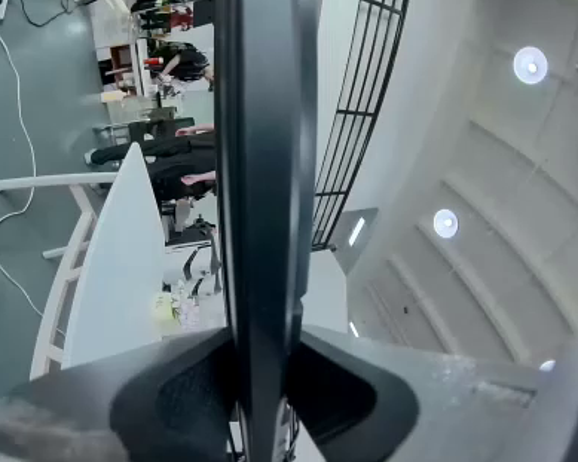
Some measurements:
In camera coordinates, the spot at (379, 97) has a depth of 2.9 metres.
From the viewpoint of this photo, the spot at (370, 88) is 2.7 metres away.
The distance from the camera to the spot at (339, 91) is 2.5 metres.
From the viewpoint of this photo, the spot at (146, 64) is 1.6 metres away.
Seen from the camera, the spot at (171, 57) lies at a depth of 1.9 metres.
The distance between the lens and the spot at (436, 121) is 3.5 metres.
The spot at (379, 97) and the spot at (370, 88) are 0.2 metres apart.
